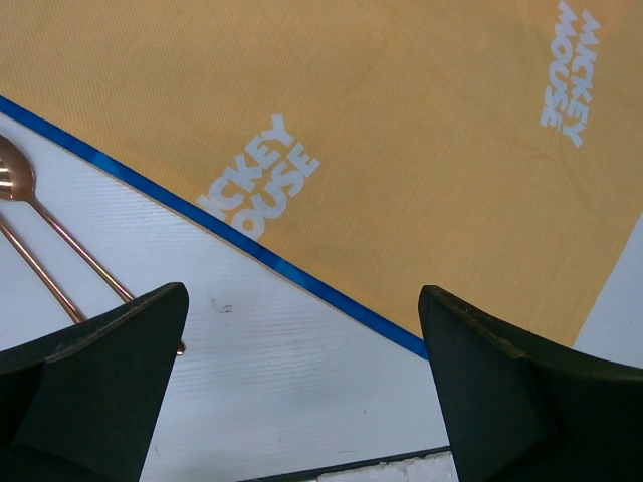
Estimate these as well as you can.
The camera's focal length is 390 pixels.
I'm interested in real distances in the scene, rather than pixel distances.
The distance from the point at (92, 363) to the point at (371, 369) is 26.4 centimeters.
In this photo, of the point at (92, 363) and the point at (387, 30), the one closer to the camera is the point at (92, 363).
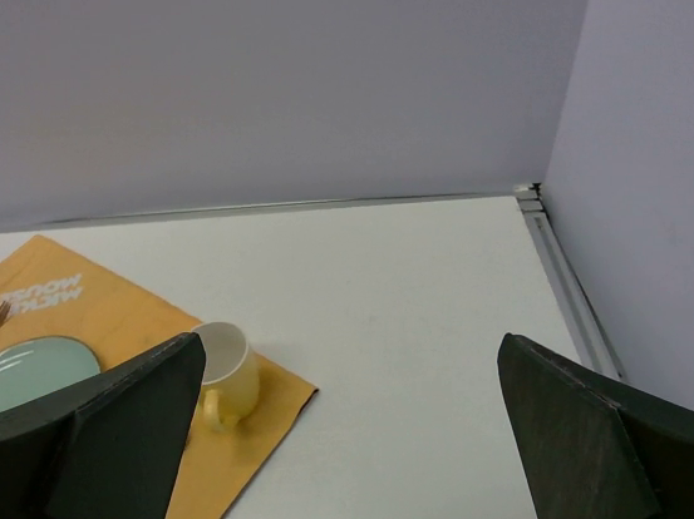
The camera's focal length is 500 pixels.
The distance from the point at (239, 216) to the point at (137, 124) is 20.4 centimeters.
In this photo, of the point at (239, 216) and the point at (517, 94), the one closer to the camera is the point at (517, 94).
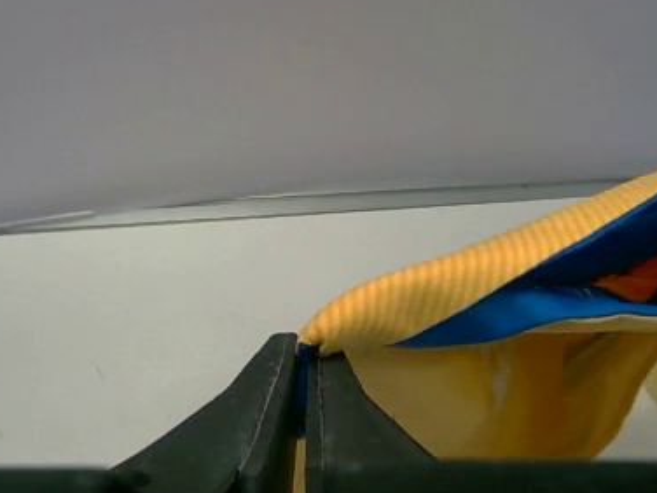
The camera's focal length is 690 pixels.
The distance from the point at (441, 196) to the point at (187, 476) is 85.5 centimeters.
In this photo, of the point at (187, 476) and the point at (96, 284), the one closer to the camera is the point at (187, 476).
